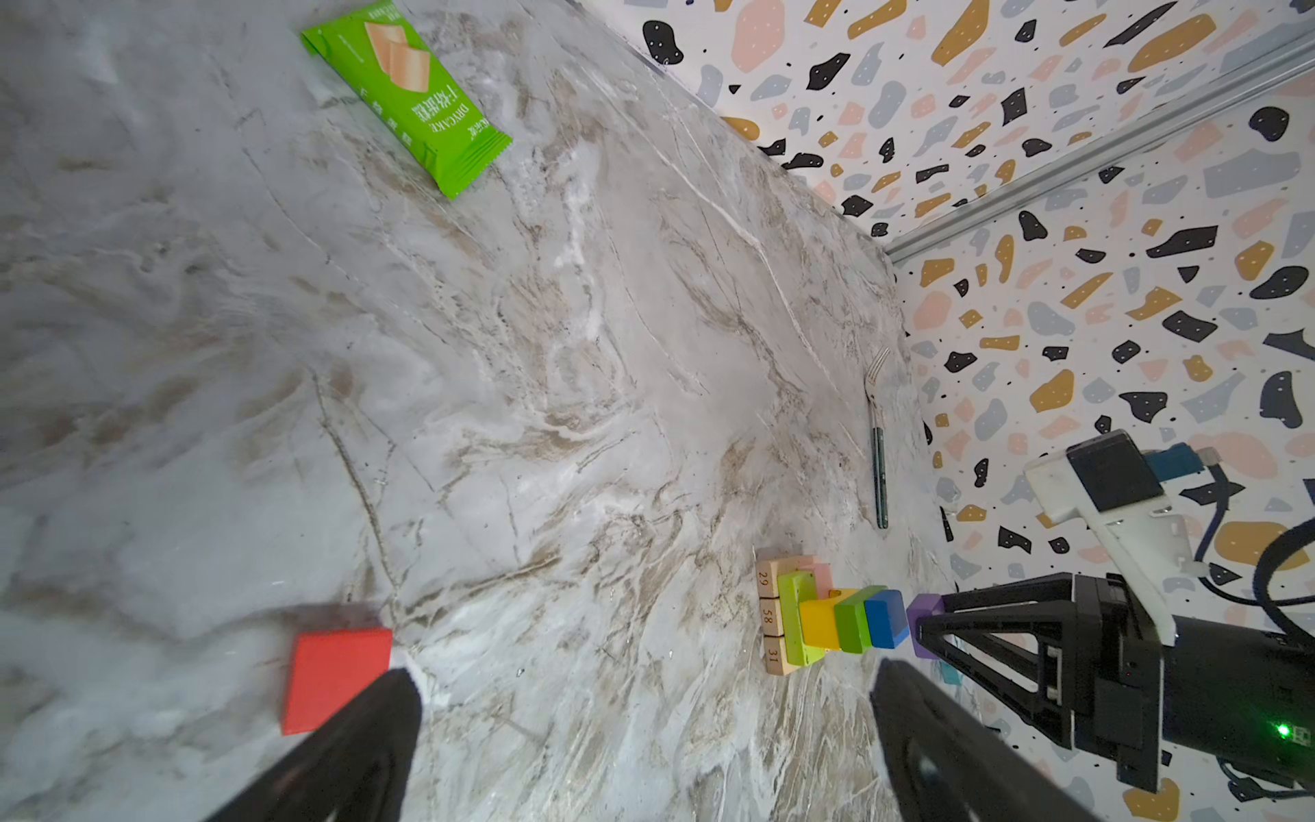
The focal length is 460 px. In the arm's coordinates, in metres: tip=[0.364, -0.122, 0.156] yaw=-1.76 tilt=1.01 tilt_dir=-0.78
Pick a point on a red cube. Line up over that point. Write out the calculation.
Red cube: at (340, 660)
Going straight down, the gripper lands at: (415, 645)
Error right in the image: about -0.030 m
Error up in the image: about -0.002 m
Image right, in the arm's axes = (cos(yaw), sin(yaw)) = (cos(-1.76), sin(-1.76)) = (-0.188, -0.982)
Image up, in the arm's axes = (-sin(yaw), cos(yaw)) = (0.982, -0.188)
Move = error right * image right + error up * image up = -0.030 * (-0.188, -0.982) + (-0.002) * (0.982, -0.188) = (0.004, 0.030) m
New position = tip + move = (0.364, -0.122) + (0.004, 0.030) = (0.368, -0.092) m
Distance to move = sqrt(0.004^2 + 0.030^2) = 0.030 m
Lined up before moving (within 0.02 m)? 0.030 >= 0.02, so no
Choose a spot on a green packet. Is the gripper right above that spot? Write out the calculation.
Green packet: at (372, 46)
Going straight down, the gripper lands at: (415, 645)
Error right in the image: about -0.060 m
Error up in the image: about 0.252 m
Image right, in the arm's axes = (cos(yaw), sin(yaw)) = (cos(-1.76), sin(-1.76)) = (-0.188, -0.982)
Image up, in the arm's axes = (-sin(yaw), cos(yaw)) = (0.982, -0.188)
Move = error right * image right + error up * image up = -0.060 * (-0.188, -0.982) + 0.252 * (0.982, -0.188) = (0.259, 0.012) m
New position = tip + move = (0.364, -0.122) + (0.259, 0.012) = (0.623, -0.110) m
Distance to move = sqrt(0.259^2 + 0.012^2) = 0.259 m
Lined up (within 0.02 m)? 0.259 >= 0.02, so no
